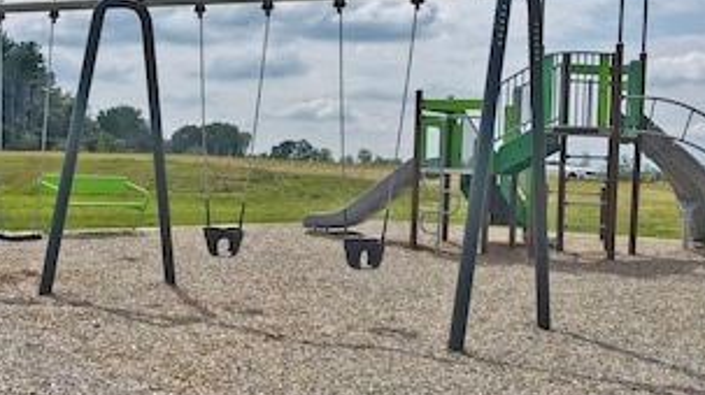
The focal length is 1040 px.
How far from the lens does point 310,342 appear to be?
7.82 meters

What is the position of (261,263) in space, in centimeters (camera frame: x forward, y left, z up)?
(1320, 116, -84)

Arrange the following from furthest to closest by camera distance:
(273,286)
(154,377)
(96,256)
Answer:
1. (96,256)
2. (273,286)
3. (154,377)

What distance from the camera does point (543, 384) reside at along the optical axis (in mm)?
6594

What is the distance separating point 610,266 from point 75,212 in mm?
14245

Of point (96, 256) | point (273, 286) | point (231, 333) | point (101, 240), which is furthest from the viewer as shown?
point (101, 240)

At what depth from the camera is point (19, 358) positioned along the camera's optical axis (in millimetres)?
6712

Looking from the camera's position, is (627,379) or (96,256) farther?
(96,256)

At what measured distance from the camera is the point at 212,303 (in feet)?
31.8

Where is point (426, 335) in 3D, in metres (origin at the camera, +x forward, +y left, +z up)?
(8.33, -0.59, -1.10)

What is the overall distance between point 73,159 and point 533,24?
4.46 metres

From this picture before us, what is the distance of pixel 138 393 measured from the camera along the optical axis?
587 cm

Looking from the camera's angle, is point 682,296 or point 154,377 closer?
point 154,377

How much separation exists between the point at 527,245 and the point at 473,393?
11044mm

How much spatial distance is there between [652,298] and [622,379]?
430 cm

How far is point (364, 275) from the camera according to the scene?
1246 cm

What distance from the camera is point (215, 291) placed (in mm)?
10487

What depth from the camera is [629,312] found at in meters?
9.89

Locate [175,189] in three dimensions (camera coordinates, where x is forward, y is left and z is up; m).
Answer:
(33.68, 5.77, 0.26)

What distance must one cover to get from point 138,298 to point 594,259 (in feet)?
25.9

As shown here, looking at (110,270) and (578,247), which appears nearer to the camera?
(110,270)

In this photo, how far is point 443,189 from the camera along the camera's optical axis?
16.0 m

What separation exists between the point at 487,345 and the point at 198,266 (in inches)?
220
